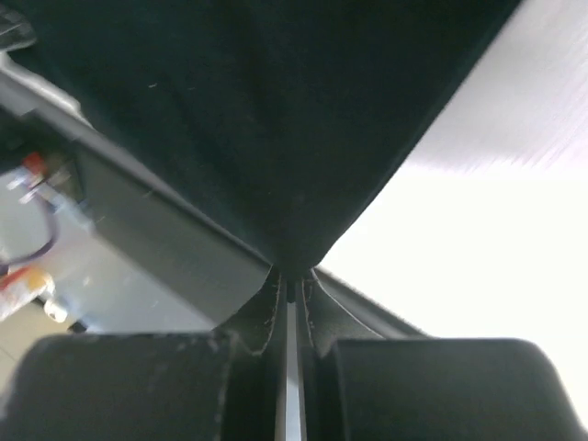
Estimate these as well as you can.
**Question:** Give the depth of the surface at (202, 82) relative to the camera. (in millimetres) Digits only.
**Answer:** 203

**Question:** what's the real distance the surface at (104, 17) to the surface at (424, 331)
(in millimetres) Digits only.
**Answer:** 272

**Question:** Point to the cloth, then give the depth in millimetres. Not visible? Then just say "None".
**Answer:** (276, 119), 192 mm

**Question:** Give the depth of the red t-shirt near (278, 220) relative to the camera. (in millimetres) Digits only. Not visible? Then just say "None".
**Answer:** None

